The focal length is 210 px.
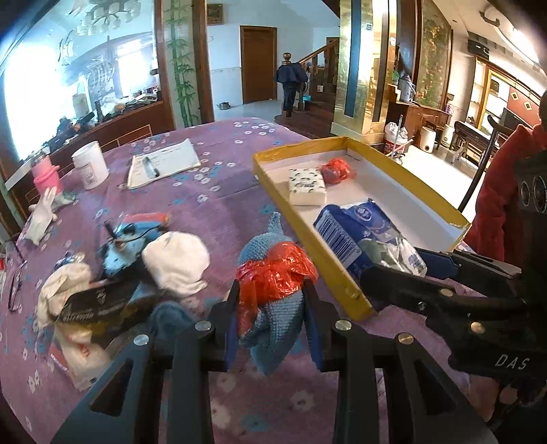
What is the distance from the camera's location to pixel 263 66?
3.82 m

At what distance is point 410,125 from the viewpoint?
83.83 inches

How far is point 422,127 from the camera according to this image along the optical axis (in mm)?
2486

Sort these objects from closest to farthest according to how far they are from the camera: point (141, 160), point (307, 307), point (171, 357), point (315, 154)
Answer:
1. point (171, 357)
2. point (307, 307)
3. point (315, 154)
4. point (141, 160)

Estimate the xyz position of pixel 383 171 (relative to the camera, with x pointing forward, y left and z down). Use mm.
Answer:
(360, -217, -115)

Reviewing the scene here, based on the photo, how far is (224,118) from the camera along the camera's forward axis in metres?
3.37

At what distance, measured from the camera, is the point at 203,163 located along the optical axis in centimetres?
43.6

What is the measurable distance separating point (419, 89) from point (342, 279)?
3.62 metres

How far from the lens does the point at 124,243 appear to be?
0.19 meters

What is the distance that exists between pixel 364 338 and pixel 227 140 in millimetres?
570

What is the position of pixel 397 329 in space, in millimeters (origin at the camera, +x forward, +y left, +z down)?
(169, -126, 101)

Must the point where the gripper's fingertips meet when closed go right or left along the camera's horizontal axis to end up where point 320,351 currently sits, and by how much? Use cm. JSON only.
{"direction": "right", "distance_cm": 1.8}

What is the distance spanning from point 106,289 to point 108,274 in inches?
1.17

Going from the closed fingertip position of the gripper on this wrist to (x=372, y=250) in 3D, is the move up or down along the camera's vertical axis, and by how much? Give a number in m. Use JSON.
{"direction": "up", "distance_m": 0.024}

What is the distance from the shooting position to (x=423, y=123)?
100.39 inches

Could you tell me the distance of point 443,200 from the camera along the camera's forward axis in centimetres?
24.9

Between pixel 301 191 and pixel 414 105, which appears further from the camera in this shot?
pixel 414 105

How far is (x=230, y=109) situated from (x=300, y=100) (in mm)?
1703

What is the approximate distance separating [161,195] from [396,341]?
392 mm

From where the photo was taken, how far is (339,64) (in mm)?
1593

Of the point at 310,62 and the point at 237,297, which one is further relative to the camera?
the point at 310,62

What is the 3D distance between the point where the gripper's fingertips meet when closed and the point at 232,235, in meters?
0.15

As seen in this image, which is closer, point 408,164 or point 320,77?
point 408,164

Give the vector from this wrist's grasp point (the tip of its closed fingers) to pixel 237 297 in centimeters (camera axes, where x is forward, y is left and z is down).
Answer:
(-3.6, 1.7, -0.3)

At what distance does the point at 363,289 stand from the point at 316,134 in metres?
2.75

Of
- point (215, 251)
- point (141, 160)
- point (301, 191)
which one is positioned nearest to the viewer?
point (215, 251)

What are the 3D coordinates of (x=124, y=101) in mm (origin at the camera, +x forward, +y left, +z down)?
(808, 852, -740)
